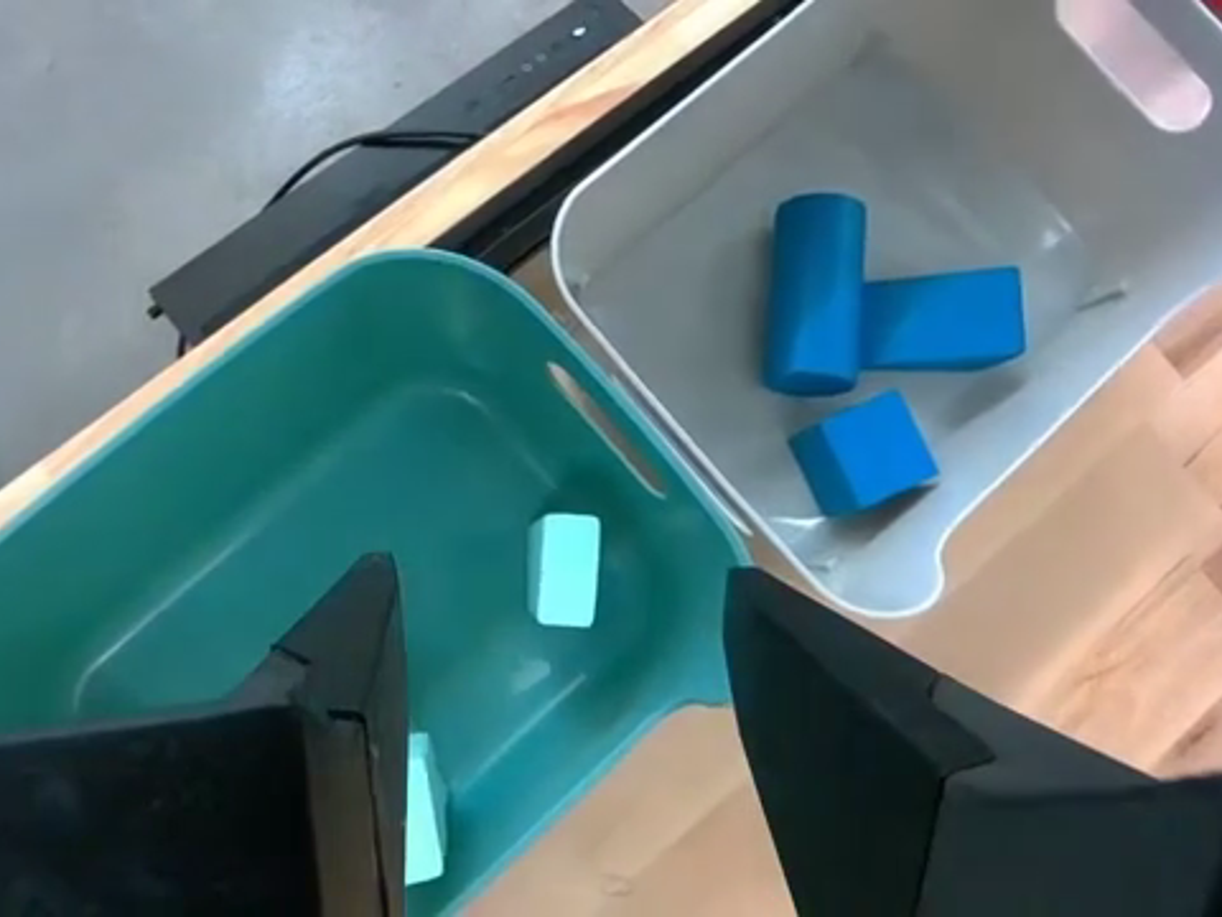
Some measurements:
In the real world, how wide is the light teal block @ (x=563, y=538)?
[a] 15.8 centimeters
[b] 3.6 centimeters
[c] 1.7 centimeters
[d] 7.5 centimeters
[c]

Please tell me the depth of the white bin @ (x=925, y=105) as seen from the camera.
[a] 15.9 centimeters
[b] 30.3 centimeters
[b]

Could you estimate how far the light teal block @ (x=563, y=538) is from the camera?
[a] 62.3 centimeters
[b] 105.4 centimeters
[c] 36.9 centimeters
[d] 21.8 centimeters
[d]

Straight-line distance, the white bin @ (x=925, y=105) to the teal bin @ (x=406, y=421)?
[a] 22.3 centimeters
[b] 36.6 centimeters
[a]

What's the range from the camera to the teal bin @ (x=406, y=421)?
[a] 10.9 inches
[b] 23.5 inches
[a]

